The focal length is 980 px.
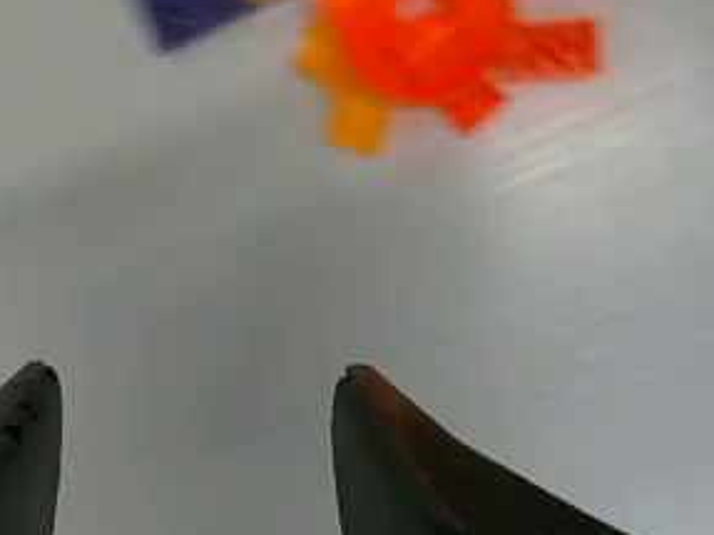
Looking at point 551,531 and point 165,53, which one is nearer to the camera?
point 551,531

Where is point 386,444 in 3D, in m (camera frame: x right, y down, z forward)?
(0.003, 0.019, 0.109)

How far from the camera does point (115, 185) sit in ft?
0.97

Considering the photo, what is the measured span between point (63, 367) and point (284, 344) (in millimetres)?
71

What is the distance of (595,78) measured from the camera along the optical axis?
0.929 feet

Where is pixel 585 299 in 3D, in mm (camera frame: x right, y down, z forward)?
(63, 9, 290)

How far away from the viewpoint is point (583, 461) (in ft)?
0.97

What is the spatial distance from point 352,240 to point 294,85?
4.9 centimetres

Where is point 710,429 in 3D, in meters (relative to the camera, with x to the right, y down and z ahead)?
(0.097, 0.045, 0.291)

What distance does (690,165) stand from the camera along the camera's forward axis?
0.28 meters

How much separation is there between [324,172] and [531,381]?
0.278ft

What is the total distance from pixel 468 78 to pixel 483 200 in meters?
0.04

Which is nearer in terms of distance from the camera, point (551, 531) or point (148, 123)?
point (551, 531)

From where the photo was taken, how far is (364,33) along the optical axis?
0.884 ft

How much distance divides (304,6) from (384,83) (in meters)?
0.04

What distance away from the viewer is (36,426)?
0.12 metres

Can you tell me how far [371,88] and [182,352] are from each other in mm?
98

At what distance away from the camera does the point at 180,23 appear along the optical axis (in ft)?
0.92

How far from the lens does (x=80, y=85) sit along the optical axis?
292 millimetres

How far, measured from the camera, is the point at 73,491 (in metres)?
0.31
